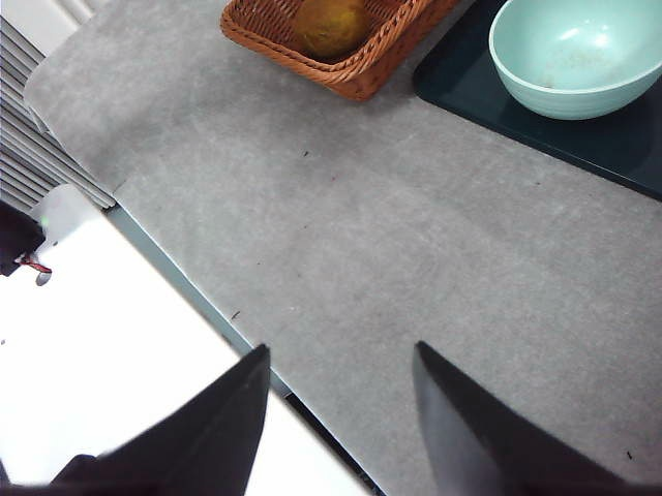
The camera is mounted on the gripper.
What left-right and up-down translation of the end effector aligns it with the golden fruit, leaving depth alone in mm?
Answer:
Left: 7 millimetres and up: 107 millimetres.
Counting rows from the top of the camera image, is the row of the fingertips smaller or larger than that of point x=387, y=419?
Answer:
Smaller.
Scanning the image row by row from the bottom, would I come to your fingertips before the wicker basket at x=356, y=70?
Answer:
Yes.
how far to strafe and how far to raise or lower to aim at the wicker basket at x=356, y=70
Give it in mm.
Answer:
Right: 13 millimetres and up: 68 millimetres.
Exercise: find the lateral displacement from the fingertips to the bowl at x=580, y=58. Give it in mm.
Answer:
Right: 188 millimetres.
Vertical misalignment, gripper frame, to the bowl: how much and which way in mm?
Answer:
Up: 77 millimetres.
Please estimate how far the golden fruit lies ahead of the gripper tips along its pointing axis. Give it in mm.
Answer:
About 365 millimetres.
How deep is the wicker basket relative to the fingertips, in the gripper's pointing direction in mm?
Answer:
About 289 millimetres.
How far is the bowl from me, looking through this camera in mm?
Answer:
About 365 millimetres.
